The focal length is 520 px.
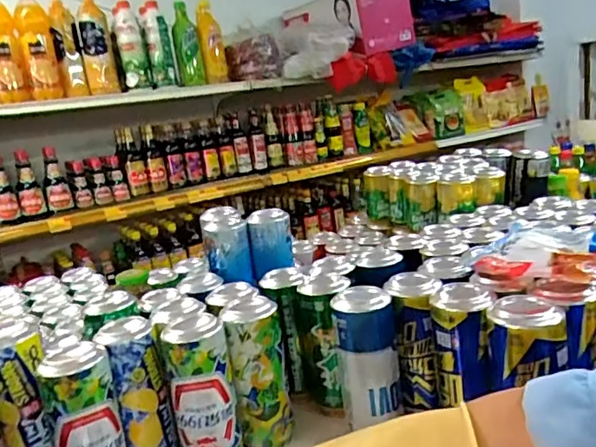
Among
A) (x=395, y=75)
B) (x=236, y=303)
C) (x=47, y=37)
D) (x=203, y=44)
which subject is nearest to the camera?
(x=236, y=303)

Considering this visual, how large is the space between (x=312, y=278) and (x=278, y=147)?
154.0cm

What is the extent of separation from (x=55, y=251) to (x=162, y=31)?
88.7cm

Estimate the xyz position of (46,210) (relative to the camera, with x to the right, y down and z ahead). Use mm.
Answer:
(-801, -42, 1630)

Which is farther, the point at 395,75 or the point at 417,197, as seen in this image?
the point at 395,75

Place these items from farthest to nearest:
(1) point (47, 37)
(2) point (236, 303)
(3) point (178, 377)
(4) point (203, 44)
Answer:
1. (4) point (203, 44)
2. (1) point (47, 37)
3. (2) point (236, 303)
4. (3) point (178, 377)

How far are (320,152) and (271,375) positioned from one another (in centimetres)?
166.8

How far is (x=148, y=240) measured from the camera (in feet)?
6.100

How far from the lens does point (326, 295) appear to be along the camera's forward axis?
1.912 feet

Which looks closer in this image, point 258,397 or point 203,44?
point 258,397

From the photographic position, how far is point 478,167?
0.938 meters

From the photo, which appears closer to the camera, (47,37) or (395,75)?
(47,37)

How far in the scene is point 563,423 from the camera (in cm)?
32.2

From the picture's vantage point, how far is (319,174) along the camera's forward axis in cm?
212.9

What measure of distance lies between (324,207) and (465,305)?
68.24 inches

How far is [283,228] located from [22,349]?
1.213 ft

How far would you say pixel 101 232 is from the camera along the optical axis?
1.940 metres

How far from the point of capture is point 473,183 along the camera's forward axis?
0.906 meters

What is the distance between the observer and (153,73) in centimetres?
176.5

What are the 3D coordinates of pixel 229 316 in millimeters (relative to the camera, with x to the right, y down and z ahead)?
(-72, 97, 544)

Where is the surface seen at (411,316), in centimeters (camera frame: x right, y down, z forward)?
(11.9, 9.7, 55.0)

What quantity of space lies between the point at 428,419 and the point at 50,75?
1596mm

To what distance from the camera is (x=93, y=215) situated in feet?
5.484
